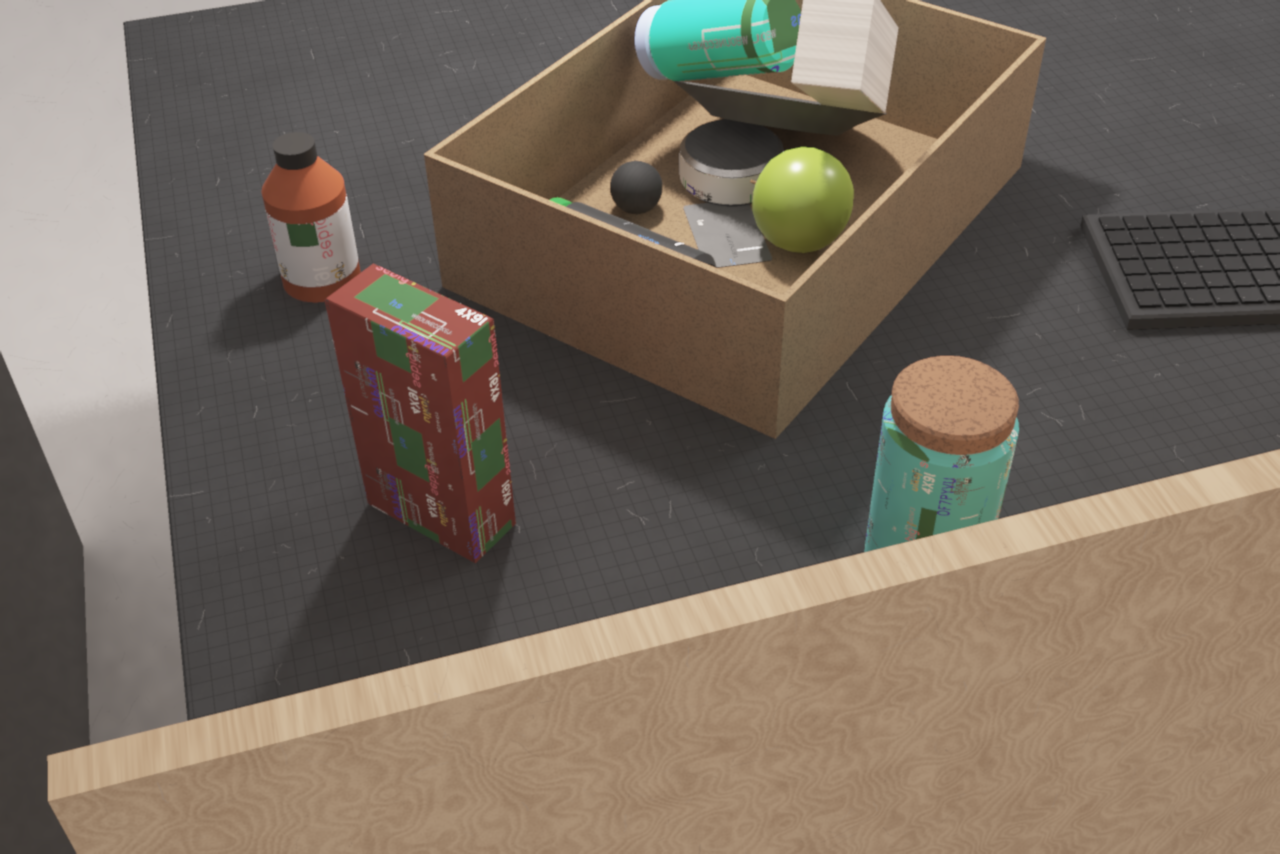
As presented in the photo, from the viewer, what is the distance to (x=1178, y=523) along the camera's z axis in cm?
61.6

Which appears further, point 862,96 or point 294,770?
point 862,96

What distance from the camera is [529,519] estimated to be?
3.059ft

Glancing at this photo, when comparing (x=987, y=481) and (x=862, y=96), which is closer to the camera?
(x=987, y=481)

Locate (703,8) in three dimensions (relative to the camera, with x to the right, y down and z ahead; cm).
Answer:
(4.9, -32.3, 110.8)

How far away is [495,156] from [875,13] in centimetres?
30.0

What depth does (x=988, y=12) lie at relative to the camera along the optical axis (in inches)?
55.63

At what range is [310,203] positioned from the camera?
1.04 meters

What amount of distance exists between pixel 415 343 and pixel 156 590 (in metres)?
1.17

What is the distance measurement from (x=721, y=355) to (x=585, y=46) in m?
0.32

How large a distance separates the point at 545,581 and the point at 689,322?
20.3 centimetres

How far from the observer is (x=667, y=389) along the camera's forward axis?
102.1 cm

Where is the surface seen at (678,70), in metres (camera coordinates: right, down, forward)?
(0.031, -0.284, 1.143)

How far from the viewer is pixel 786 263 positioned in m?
1.12

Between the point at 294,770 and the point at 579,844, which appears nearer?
the point at 294,770

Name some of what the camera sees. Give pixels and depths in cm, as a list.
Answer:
- jar [717, 38]: 109.6 cm
- plate [776, 110]: 111.8 cm

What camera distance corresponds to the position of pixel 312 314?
1.09 meters

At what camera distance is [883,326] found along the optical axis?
106.8cm
